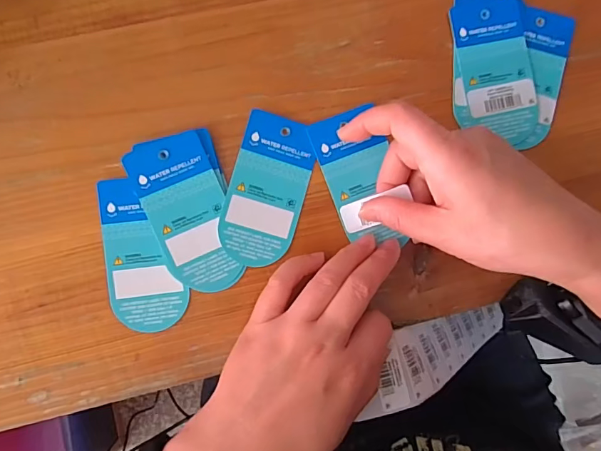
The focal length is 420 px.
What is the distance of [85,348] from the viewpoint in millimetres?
255

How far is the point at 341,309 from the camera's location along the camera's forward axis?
232mm

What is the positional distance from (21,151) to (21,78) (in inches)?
1.72

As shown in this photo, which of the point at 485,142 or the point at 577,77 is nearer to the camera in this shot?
the point at 485,142

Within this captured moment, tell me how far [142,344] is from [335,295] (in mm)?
123

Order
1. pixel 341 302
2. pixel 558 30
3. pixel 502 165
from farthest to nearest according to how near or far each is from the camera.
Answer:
pixel 558 30 > pixel 341 302 > pixel 502 165

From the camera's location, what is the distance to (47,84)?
252 mm

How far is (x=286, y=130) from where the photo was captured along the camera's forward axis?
0.869ft

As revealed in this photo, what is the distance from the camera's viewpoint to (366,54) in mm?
272

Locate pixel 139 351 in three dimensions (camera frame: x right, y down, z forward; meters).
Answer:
(-0.099, 0.077, 0.259)

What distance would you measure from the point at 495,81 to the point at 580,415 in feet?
2.330

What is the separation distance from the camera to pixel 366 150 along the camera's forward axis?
10.58 inches

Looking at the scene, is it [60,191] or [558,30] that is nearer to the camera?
[60,191]

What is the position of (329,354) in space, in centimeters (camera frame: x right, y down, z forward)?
(1.5, 6.8, 22.5)

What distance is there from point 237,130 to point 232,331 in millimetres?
126

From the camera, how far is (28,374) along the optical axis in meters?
0.252

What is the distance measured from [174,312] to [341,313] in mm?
104

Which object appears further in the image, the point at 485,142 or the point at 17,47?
the point at 17,47

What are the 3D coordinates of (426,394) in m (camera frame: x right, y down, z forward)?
(0.081, 0.109, 0.274)

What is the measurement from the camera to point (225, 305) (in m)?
0.263

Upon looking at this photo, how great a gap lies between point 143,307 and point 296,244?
10.1 centimetres

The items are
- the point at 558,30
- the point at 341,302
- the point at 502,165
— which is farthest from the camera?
the point at 558,30

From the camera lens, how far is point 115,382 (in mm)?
258
